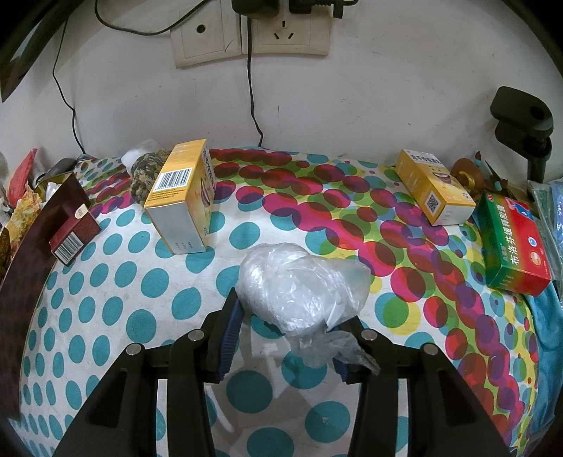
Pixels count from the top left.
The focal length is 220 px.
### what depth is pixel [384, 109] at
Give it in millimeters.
180 mm

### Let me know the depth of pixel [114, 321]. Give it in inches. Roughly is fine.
4 in

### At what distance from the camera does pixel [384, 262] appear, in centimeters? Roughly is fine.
14 cm

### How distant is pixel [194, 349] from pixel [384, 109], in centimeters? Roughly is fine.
25 cm

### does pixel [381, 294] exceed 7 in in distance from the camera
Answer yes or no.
no

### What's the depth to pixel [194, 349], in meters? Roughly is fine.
0.07 m

